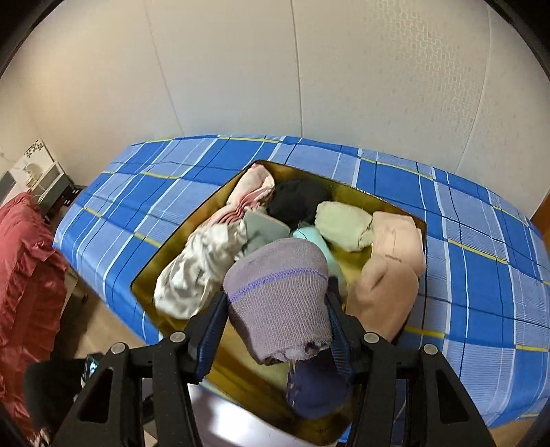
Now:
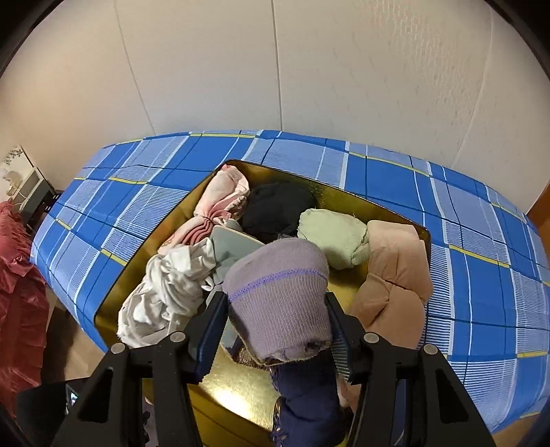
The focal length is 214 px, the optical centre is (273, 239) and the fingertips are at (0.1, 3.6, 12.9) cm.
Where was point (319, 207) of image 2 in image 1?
[333, 200]
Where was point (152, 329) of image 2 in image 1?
[187, 294]
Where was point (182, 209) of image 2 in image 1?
[215, 200]
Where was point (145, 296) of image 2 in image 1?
[185, 264]
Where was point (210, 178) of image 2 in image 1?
[241, 175]
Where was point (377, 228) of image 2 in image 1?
[380, 218]
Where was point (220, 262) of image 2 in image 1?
[250, 240]
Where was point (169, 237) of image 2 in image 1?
[205, 220]
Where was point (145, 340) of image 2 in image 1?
[180, 302]
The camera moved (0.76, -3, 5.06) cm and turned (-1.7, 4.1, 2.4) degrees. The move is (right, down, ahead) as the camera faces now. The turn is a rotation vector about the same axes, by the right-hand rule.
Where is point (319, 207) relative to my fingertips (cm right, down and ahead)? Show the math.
In image 1: (333, 200)
Lens distortion: too large to triangulate
Depth by eye ≈ 28.3 cm
Right of the camera = (x − centre x) × depth / focal length = (319 − 273) × 28.3 / 214 = 6.1 cm
Down from the camera = (y − centre y) × depth / focal length = (207 − 239) × 28.3 / 214 = -4.2 cm
From the fingertips = (right, down, depth) − fingertips = (6.1, -4.2, 28.3) − (0.1, 3.6, 12.9) = (6.0, -7.8, 15.4) cm
Between the fingers? no
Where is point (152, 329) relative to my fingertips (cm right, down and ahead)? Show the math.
In image 1: (187, 294)
Lens distortion: too large to triangulate
Depth by eye ≈ 17.3 cm
Right of the camera ≈ -12.0 cm
Down from the camera ≈ 9.0 cm
From the fingertips = (right, down, depth) − fingertips = (-12.0, 9.0, 17.3) − (0.1, 3.6, 12.9) = (-12.1, 5.4, 4.4) cm
Between the fingers? no
